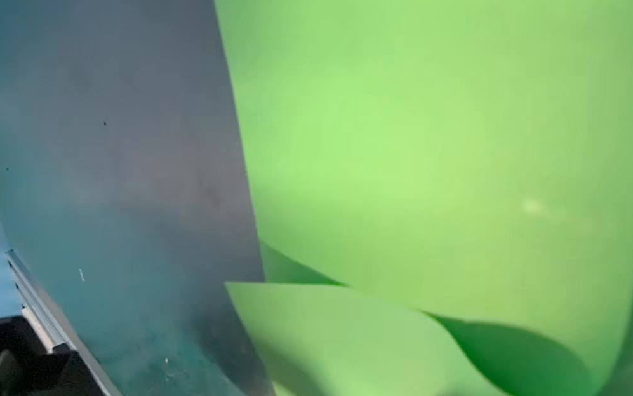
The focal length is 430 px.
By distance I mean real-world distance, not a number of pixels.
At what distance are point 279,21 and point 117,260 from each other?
191mm

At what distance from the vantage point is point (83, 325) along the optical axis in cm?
36.4

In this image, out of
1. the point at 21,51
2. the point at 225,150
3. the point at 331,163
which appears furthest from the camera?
the point at 21,51

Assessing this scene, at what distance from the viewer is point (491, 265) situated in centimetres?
6.9

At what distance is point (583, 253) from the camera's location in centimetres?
5.6

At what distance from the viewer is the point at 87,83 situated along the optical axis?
0.213 m

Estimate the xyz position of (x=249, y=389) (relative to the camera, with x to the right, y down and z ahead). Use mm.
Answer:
(-22, 66, 167)

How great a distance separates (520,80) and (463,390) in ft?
0.190

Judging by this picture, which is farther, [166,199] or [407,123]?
[166,199]

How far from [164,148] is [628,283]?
0.152 m

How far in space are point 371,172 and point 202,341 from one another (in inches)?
5.14

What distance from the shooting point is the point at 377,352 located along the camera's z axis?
100 millimetres

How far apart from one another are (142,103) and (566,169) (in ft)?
0.500

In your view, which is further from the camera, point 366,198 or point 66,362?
point 66,362

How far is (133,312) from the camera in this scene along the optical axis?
9.98 inches

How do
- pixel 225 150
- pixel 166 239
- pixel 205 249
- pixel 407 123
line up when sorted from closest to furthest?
pixel 407 123
pixel 225 150
pixel 205 249
pixel 166 239

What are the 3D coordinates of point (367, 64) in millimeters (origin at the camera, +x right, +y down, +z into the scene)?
(10, -23, 79)

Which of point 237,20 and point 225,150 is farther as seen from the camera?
point 225,150

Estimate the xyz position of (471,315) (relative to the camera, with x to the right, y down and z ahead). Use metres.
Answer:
(0.029, 0.021, 0.076)

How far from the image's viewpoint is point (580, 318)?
0.059m

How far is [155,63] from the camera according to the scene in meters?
0.156

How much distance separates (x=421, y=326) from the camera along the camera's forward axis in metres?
0.086

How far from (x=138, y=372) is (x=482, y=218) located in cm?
26.0
